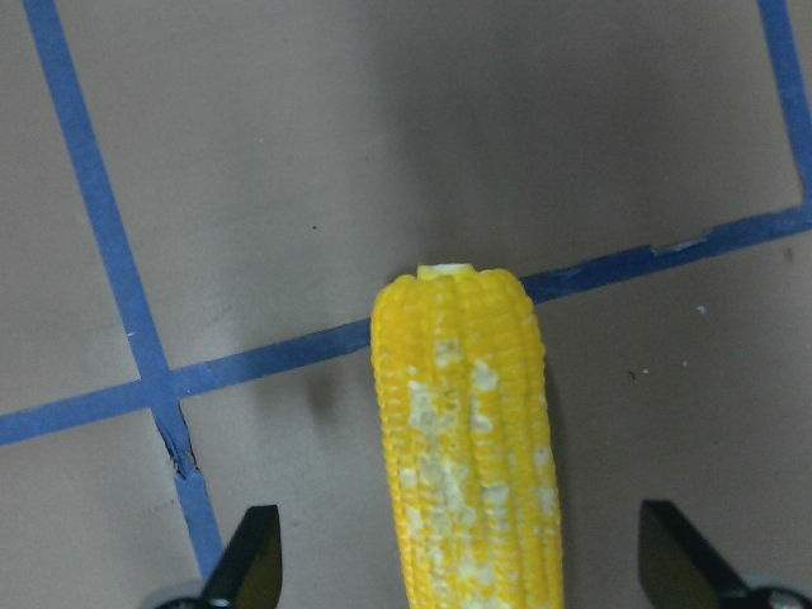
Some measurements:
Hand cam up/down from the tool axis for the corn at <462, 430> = up
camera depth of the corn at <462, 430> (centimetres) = 16
